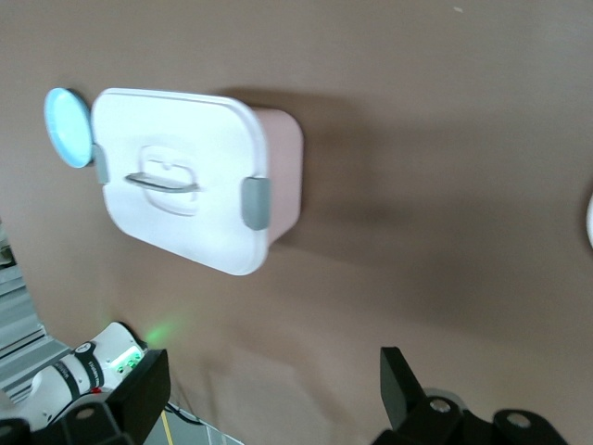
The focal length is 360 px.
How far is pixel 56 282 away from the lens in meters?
1.23

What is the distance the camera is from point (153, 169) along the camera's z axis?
0.52 meters

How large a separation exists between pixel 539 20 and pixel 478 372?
45.1 cm

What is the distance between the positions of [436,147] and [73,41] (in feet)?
2.58

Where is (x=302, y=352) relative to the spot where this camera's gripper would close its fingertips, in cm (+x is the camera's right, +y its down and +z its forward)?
(1.8, 19.1, 53.2)

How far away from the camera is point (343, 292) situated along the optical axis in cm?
59.9

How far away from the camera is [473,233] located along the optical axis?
1.516 feet

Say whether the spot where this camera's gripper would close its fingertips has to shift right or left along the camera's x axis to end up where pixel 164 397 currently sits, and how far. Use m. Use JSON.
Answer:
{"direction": "left", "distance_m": 0.043}

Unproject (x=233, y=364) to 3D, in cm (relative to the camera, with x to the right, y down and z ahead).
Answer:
(-15.0, 32.7, 83.0)

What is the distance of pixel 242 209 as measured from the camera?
44.7 cm

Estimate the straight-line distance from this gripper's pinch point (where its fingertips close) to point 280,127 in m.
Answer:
0.37

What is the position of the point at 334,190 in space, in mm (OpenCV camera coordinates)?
(55, -51, 548)

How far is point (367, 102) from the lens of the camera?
1.574 ft

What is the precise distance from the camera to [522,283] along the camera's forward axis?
450 millimetres

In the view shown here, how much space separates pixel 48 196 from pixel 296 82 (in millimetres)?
918

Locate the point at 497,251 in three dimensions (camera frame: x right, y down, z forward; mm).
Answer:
(253, 35, 454)

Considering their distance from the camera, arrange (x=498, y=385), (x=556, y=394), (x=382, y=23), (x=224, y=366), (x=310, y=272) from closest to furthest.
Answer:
(x=382, y=23) < (x=556, y=394) < (x=498, y=385) < (x=310, y=272) < (x=224, y=366)

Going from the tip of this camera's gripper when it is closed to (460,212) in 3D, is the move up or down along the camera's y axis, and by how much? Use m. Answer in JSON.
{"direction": "up", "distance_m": 0.074}

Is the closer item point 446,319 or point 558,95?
point 558,95

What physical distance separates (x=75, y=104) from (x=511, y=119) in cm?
86.2

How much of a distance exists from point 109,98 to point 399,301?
524 mm

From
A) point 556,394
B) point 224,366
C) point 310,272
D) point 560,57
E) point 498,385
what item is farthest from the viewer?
point 224,366

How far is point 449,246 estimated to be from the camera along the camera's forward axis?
48.3 centimetres

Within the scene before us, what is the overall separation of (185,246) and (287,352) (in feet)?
1.07

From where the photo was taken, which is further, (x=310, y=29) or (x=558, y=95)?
(x=310, y=29)

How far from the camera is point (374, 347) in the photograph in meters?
0.60

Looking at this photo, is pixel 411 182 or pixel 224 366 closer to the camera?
pixel 411 182
